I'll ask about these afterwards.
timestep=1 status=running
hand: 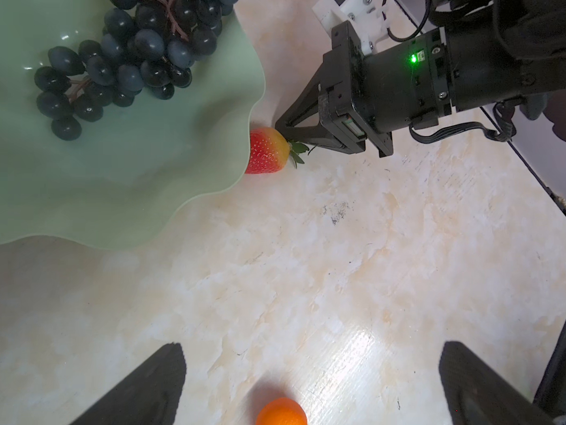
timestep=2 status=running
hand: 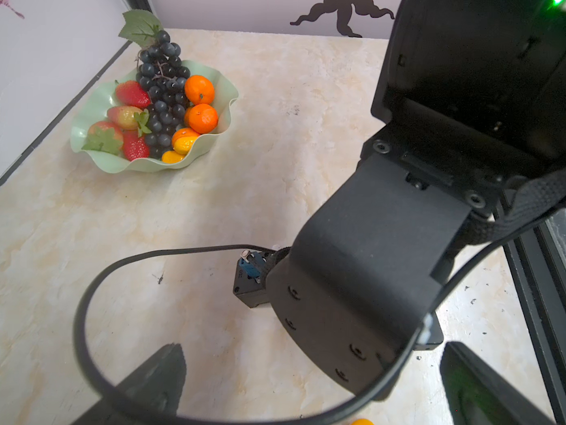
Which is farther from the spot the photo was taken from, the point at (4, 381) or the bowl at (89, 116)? The bowl at (89, 116)
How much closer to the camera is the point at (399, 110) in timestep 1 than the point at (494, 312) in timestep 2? 9.0 centimetres
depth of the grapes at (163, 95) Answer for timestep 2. 43.4 centimetres
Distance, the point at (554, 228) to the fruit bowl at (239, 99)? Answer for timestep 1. 43.3 centimetres
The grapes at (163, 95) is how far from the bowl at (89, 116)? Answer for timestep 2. 10.5 centimetres
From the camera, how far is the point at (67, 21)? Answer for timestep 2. 56.9 centimetres
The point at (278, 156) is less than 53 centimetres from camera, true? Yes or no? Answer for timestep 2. Yes
